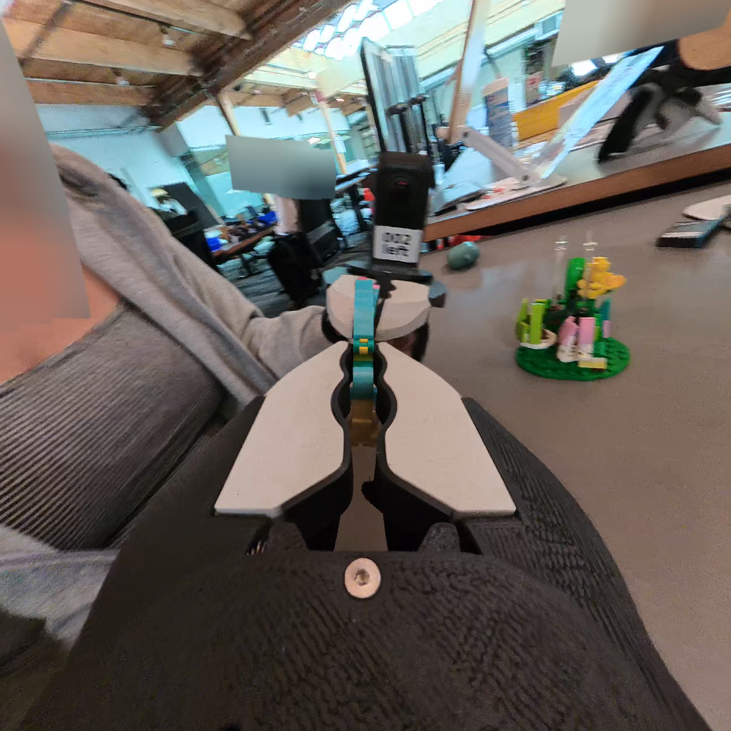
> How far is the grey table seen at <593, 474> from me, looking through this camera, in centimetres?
18.1 cm.
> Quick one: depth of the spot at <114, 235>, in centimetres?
31.5 cm.
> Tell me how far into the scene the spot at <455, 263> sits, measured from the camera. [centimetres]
49.2 cm.
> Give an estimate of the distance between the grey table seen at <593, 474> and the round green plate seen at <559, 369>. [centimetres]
9.3 cm.
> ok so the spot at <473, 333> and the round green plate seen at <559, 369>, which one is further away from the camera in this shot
The spot at <473, 333>.
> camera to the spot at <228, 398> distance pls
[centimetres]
37.3 cm.
